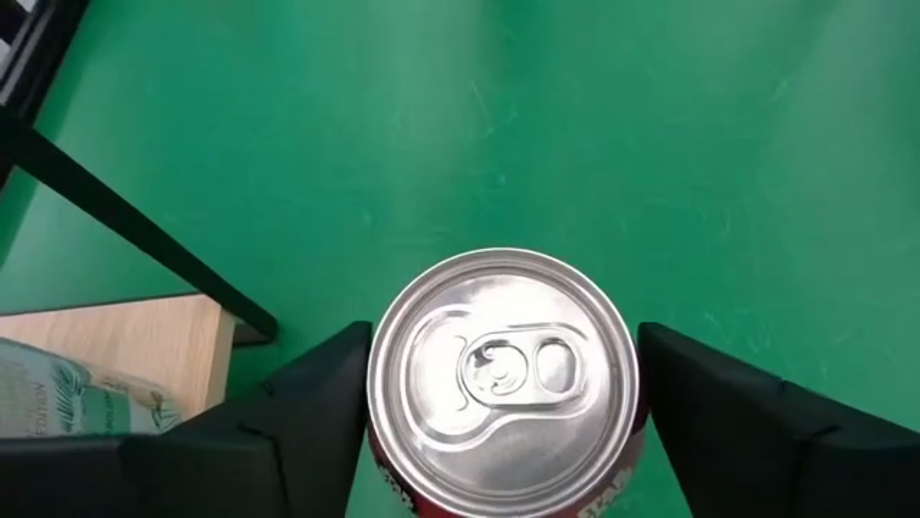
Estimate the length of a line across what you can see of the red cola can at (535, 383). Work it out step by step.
Actual span ≈ 5.3 cm
Edges: (367, 383), (638, 383)
Span in the image = 638 − 367 = 271 px
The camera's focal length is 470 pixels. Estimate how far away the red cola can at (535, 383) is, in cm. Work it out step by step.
Distance from the camera = focal length × actual span / span in the image = 470 × 5.3 / 271 = 9.2 cm
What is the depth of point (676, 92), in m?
0.282
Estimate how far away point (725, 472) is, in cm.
7.6
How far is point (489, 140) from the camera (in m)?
0.277
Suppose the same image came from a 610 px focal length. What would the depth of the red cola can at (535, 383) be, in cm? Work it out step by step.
Distance from the camera = focal length × actual span / span in the image = 610 × 5.3 / 271 = 11.9 cm
